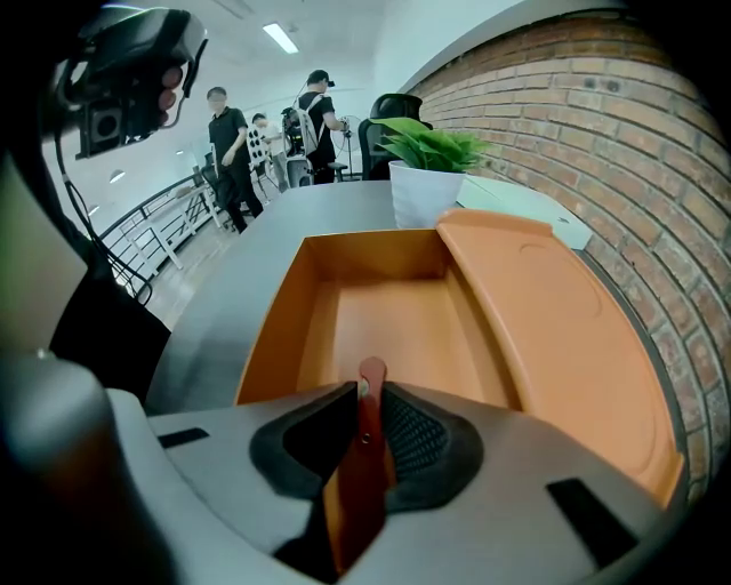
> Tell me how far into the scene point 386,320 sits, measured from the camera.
15 cm
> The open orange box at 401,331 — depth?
14 cm
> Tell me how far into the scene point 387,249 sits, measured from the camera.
16 cm
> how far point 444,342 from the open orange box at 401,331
4 cm
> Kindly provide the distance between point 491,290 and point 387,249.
10 cm
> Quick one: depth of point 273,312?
10 cm
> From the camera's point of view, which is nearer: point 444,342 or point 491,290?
point 491,290
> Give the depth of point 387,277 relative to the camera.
18 cm
